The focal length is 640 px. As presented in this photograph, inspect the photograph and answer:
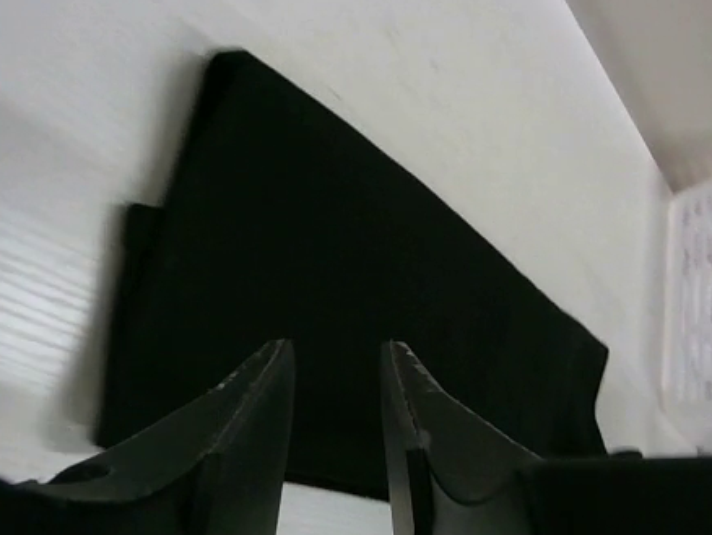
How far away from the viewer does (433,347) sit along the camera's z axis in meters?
0.338

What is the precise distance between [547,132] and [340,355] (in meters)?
0.307

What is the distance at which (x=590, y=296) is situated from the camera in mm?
540

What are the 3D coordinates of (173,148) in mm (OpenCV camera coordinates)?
(-68, -44, 238)

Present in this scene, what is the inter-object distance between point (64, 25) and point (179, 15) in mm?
49

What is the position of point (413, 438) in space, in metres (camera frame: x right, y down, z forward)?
(0.008, 0.023, 0.086)

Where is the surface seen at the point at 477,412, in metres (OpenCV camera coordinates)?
(0.071, 0.084, 0.367)

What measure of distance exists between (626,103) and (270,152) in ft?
1.787

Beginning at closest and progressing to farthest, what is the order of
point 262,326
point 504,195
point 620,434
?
point 262,326 < point 504,195 < point 620,434

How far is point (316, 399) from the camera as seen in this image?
268 millimetres

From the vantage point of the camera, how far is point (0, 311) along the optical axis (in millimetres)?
185

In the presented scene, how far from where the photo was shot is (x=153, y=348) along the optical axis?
0.220m

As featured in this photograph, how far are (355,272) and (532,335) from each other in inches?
7.38

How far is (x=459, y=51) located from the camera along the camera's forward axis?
0.410m

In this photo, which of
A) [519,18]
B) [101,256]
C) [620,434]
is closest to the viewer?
[101,256]

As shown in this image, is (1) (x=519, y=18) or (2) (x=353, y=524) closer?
(2) (x=353, y=524)

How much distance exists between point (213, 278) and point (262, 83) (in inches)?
3.41

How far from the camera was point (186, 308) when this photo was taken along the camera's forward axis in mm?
230

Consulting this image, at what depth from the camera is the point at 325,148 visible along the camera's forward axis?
296 millimetres

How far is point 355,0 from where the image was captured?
331mm

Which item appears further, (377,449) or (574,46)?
(574,46)

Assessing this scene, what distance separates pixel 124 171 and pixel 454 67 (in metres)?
0.248
